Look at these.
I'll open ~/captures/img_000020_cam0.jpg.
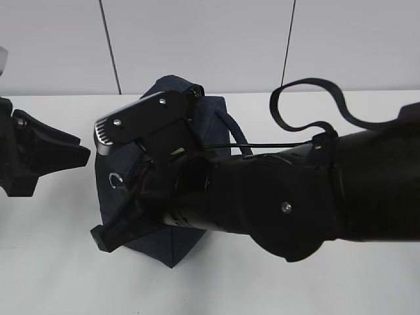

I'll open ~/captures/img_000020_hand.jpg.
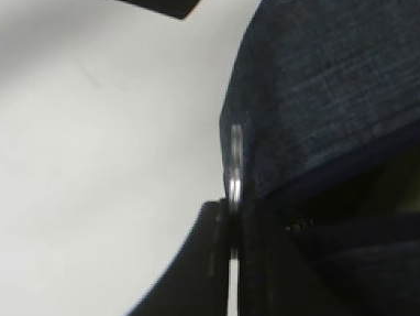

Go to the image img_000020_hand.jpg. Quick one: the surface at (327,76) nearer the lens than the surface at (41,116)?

Yes

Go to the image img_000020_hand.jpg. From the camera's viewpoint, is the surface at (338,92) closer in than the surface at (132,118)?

Yes

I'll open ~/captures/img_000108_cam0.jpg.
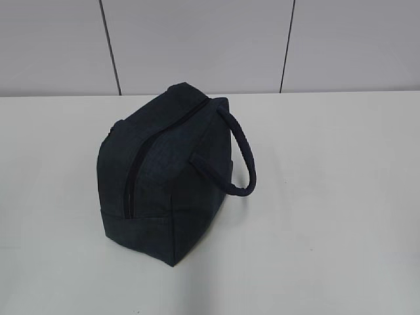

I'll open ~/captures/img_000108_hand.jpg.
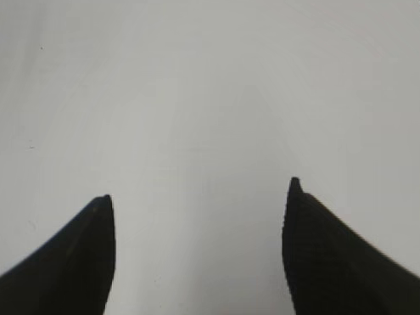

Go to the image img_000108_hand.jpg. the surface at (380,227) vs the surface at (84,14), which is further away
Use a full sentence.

Comparing the surface at (84,14) and the surface at (380,227), the more distant object is the surface at (84,14).

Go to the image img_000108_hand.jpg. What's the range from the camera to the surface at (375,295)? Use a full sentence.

The picture puts the surface at (375,295) at a depth of 7 centimetres.

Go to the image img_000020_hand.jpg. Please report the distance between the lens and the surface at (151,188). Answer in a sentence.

The distance between the camera and the surface at (151,188) comes out to 31 centimetres.

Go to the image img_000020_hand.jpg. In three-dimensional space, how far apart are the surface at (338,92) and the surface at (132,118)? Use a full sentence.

The actual distance between the surface at (338,92) and the surface at (132,118) is close to 23 centimetres.

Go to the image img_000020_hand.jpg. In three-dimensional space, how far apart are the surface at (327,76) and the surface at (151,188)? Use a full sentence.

From the surface at (327,76) to the surface at (151,188) it is 20 centimetres.

